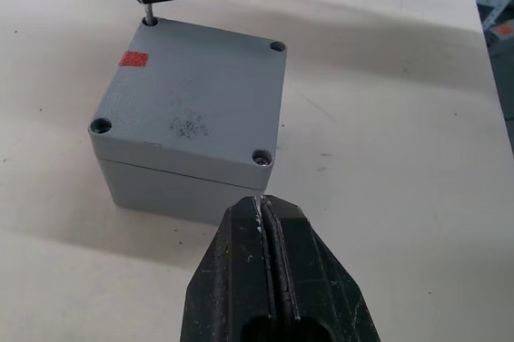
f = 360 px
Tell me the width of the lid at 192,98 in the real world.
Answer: 7.0 cm
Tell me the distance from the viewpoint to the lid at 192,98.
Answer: 14.8 cm
